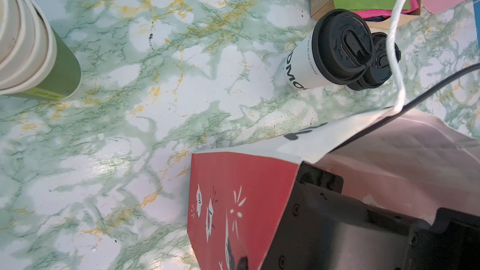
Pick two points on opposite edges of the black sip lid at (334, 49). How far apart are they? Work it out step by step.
Real size: about 8.2 cm
Opposite edges: (314, 60), (370, 32)
Size in pixels = sqrt((370 - 314)^2 + (60 - 32)^2) = 63 px
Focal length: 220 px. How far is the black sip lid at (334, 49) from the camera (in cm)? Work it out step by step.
Distance = focal length * real size / size in pixels = 220 * 8.2 / 63 = 28.6 cm
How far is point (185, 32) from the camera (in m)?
0.322
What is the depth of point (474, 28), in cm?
55.9
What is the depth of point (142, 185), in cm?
30.6
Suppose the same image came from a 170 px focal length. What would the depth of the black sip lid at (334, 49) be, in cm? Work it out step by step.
Distance = focal length * real size / size in pixels = 170 * 8.2 / 63 = 22.1 cm
